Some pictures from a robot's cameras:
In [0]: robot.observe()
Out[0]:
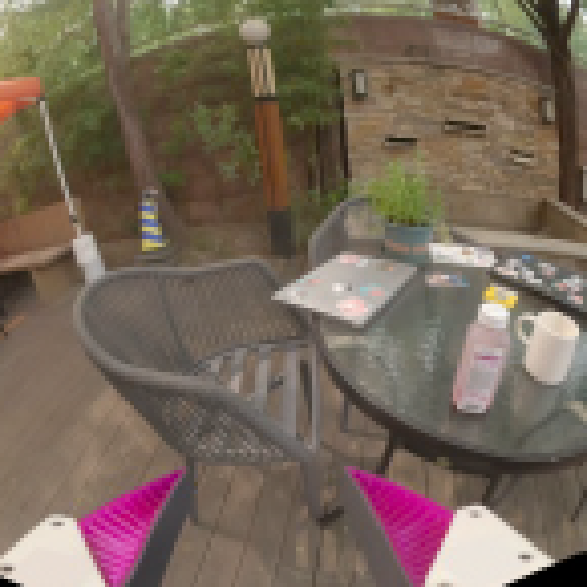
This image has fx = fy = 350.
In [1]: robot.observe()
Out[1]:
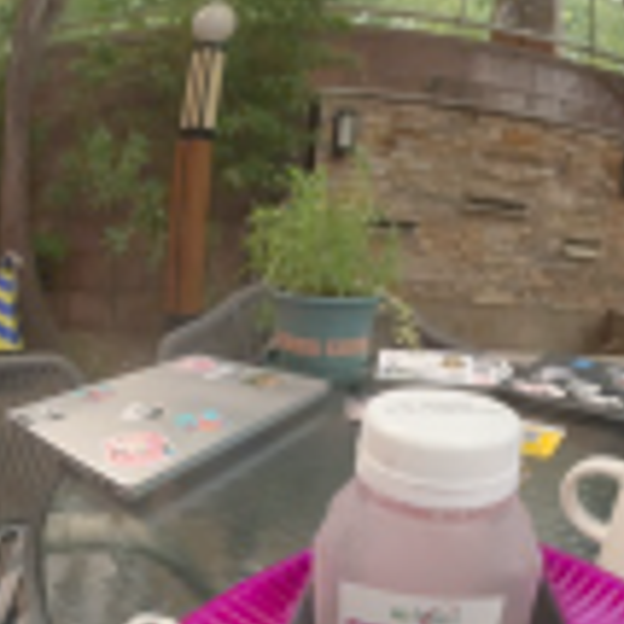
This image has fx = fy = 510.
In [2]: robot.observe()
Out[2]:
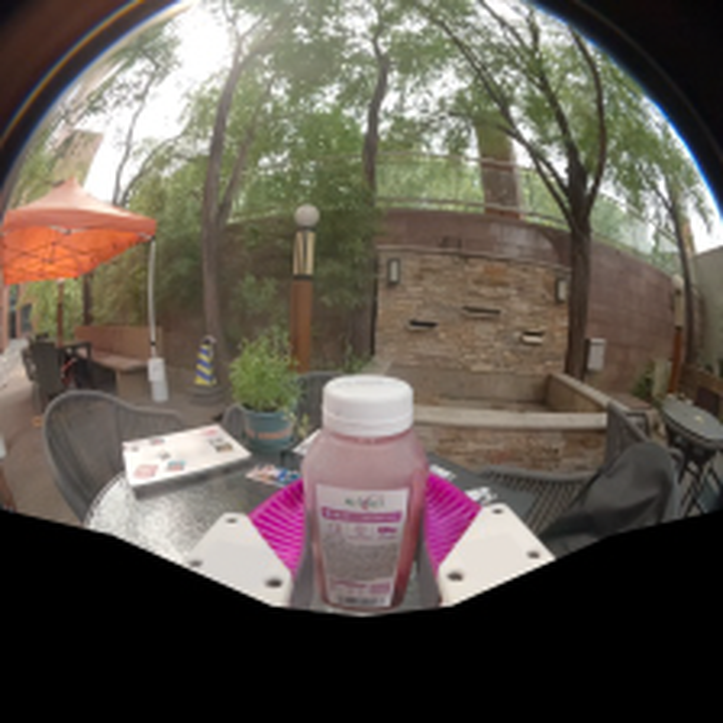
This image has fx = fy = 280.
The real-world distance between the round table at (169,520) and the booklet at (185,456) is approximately 0.216 m.
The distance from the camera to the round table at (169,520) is 0.347 m.
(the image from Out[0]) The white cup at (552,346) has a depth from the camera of 0.469 m.
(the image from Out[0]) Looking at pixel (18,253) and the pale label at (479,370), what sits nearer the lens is the pale label at (479,370).
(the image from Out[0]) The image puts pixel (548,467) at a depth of 0.348 m.
